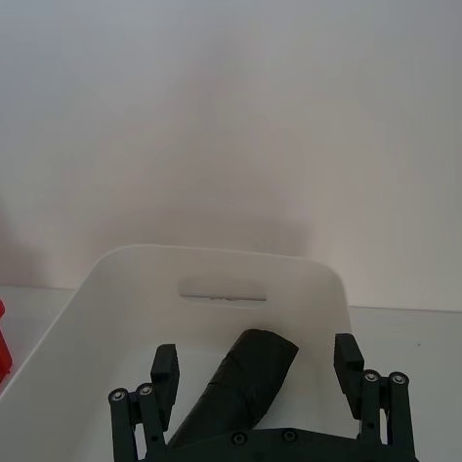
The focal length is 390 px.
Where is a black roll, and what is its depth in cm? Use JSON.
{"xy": [243, 387], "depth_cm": 28.9}
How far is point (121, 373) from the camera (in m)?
0.340
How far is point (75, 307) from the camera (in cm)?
27.2
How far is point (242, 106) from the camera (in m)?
0.327
